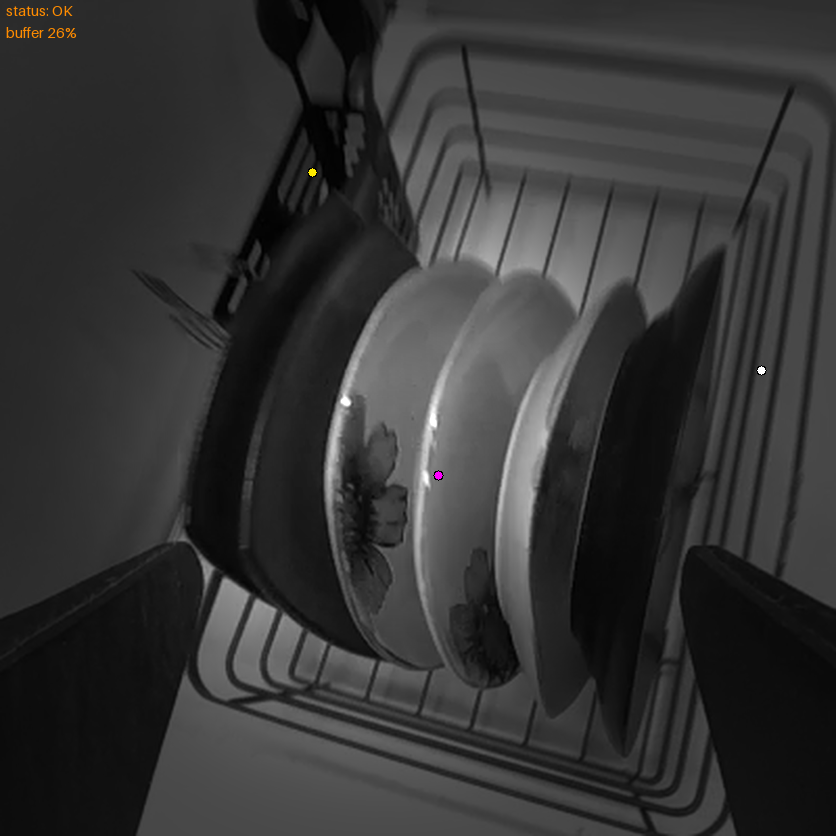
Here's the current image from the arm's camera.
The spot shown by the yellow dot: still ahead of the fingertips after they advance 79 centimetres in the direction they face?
nope
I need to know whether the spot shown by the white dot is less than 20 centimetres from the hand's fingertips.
nope
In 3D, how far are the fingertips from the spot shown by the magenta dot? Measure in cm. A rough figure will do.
16 centimetres
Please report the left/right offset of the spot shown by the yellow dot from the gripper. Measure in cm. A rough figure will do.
9 centimetres left
